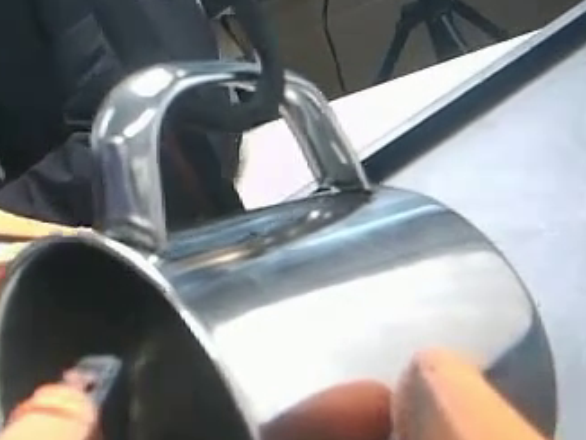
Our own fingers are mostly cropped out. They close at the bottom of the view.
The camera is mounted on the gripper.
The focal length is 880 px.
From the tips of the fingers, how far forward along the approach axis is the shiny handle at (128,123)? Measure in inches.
1.3in
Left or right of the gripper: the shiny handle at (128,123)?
left
